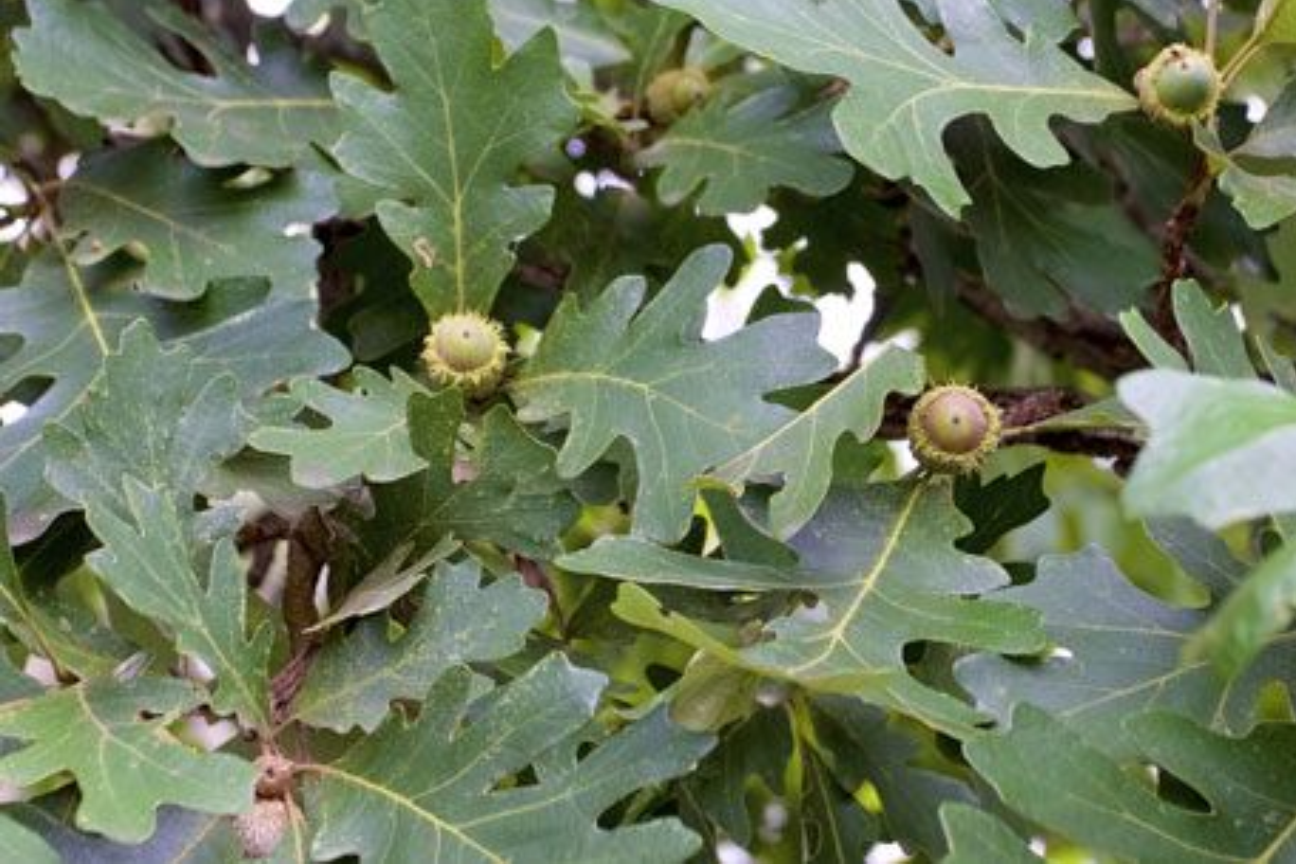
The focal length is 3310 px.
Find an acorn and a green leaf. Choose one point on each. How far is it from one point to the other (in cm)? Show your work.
Acorn: at (953, 430), depth ≈ 106.5 cm
Green leaf: at (888, 52), depth ≈ 107.6 cm
Difference across the image ≈ 12.4 cm
Depth difference = 107.6 - 106.5 = 1.1 cm
Total distance = √(difference across the image² + depth difference²) = √(12.4² + 1.1²) = 12.4 cm
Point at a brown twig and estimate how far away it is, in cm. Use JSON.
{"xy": [1180, 245], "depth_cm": 109.3}
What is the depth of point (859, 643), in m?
0.995
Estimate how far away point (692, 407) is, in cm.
105.5
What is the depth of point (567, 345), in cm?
108.2
